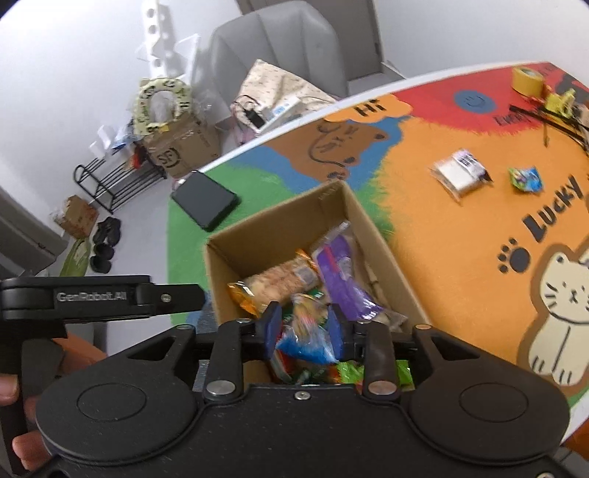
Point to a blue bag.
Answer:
[307,344]

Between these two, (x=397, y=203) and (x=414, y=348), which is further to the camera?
(x=397, y=203)

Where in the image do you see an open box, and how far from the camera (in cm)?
[280, 221], 27.5 cm

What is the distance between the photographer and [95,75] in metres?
1.15

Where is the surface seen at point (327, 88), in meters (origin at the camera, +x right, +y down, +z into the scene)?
(0.091, -0.561, 0.886)

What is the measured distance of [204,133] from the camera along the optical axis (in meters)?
1.52

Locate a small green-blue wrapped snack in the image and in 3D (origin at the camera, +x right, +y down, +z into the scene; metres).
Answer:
(526, 178), at (0.308, -0.088, 0.275)

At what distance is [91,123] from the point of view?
1.40 metres

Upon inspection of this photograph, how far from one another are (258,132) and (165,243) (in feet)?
3.23

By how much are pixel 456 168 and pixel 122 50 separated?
1.91 metres

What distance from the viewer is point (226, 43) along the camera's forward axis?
0.76m

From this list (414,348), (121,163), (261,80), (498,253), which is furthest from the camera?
(121,163)

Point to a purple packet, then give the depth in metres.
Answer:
(342,279), 0.257 metres

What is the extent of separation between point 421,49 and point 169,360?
174.3cm

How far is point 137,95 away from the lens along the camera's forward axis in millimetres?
1143

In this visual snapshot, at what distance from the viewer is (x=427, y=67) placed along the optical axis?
1.22 meters

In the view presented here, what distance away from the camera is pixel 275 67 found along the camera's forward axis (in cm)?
82.0

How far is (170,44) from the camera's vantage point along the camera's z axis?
3.921 feet

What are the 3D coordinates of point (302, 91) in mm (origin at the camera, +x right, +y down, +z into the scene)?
(0, -535, 868)

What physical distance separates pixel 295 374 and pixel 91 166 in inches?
89.06

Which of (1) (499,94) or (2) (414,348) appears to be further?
(1) (499,94)

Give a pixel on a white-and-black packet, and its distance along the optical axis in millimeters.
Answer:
(460, 175), 310 millimeters

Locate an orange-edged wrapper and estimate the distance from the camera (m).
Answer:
[241, 294], 0.255 m
